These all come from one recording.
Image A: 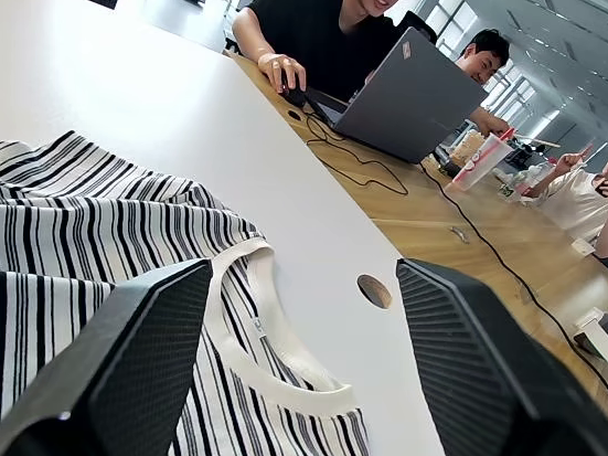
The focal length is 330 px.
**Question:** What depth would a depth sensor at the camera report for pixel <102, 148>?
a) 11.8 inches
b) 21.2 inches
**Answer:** a) 11.8 inches

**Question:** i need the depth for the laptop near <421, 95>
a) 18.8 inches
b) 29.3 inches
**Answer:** b) 29.3 inches

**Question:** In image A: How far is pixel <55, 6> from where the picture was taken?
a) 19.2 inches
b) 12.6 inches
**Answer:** a) 19.2 inches

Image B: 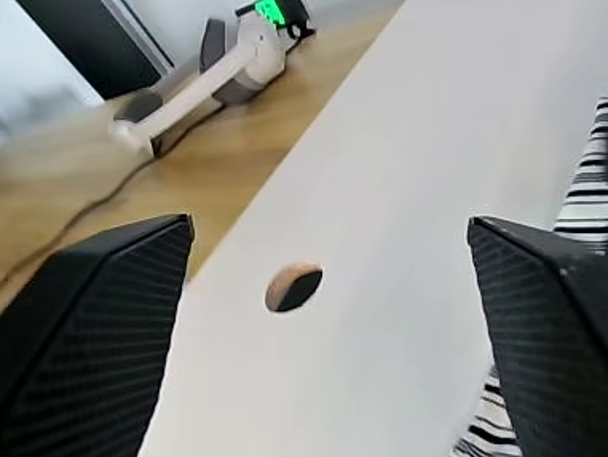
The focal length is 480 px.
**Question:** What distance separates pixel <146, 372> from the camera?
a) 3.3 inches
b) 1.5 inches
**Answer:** a) 3.3 inches

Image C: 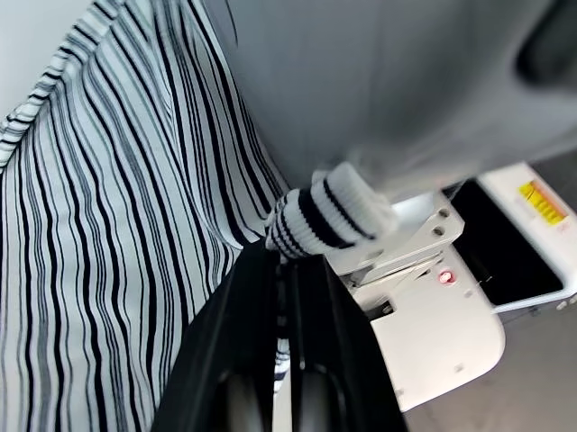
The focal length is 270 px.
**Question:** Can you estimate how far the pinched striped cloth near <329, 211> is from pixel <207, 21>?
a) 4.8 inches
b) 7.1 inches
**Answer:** b) 7.1 inches

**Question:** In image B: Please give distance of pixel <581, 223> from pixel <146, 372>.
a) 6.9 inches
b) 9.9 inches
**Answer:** b) 9.9 inches

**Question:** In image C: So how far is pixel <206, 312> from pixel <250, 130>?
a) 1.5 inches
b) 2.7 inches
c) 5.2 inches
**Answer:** c) 5.2 inches

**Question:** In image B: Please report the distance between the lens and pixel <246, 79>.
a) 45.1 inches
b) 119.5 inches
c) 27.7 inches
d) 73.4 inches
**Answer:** c) 27.7 inches

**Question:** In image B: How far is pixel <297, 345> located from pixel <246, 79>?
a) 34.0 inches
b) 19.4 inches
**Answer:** b) 19.4 inches

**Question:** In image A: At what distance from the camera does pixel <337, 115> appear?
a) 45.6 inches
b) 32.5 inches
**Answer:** b) 32.5 inches

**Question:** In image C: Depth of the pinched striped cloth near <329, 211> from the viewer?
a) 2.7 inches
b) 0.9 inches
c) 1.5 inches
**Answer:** a) 2.7 inches

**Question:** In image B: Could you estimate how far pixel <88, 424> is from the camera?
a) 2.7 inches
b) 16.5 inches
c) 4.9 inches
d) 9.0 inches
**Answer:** a) 2.7 inches

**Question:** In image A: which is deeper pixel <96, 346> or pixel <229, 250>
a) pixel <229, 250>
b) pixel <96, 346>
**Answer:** a) pixel <229, 250>

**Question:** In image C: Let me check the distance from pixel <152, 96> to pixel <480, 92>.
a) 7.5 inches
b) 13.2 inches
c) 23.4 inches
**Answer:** a) 7.5 inches

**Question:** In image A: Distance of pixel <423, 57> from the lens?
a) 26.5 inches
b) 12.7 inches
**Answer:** a) 26.5 inches

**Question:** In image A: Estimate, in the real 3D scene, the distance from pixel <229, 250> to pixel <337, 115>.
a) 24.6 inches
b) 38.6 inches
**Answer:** a) 24.6 inches

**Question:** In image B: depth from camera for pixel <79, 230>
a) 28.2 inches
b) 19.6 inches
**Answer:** a) 28.2 inches

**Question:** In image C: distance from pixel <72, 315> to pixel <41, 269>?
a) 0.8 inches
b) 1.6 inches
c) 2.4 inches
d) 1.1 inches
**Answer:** b) 1.6 inches

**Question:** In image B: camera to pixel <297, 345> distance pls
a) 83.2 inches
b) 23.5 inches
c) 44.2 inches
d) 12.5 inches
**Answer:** d) 12.5 inches

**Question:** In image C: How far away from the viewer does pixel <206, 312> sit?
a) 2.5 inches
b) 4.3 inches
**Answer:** a) 2.5 inches

